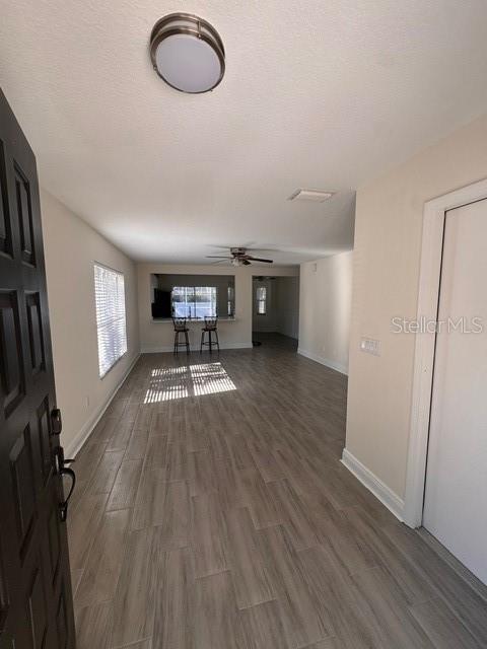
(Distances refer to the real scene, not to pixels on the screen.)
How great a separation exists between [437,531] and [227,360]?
17.1ft

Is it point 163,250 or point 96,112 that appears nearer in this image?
point 96,112

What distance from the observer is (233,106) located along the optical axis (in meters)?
1.26

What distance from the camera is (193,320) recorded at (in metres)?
7.77

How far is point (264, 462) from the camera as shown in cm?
254

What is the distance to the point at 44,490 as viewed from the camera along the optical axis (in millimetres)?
916

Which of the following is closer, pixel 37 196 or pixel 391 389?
pixel 37 196

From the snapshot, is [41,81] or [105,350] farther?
[105,350]

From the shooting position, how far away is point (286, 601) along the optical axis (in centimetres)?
137

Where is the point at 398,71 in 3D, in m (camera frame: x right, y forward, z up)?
(0.61, 1.07, 1.01)

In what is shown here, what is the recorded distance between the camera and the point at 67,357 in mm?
2559

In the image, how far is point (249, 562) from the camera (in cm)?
157

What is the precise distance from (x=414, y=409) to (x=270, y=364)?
4.56 m

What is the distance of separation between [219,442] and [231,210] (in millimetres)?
2462

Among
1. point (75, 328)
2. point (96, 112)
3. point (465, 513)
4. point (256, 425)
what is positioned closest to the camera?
point (96, 112)

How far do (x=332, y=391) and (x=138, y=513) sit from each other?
3.37 m

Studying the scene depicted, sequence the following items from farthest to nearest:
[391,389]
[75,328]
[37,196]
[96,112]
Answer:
[75,328]
[391,389]
[96,112]
[37,196]

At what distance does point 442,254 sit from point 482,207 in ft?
0.97

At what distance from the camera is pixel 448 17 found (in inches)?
34.5

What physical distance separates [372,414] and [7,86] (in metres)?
2.88

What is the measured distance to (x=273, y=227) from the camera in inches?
135

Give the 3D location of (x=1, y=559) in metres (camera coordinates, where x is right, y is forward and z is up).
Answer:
(-0.51, 0.57, -0.50)

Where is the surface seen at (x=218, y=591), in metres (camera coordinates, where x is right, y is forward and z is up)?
(-0.13, 1.42, -1.41)
